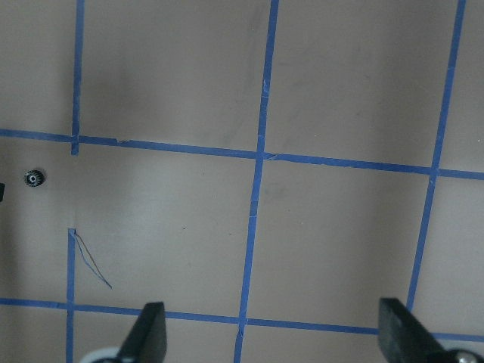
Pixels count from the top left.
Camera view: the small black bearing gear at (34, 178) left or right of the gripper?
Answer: Left
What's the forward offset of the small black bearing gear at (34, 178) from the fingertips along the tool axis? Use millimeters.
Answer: Roughly 313 mm
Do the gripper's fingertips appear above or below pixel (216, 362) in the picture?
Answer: Above
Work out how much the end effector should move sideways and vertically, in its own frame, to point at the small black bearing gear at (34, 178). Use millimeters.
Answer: Left: 292 mm / up: 28 mm
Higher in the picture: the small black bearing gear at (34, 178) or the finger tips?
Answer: The small black bearing gear at (34, 178)
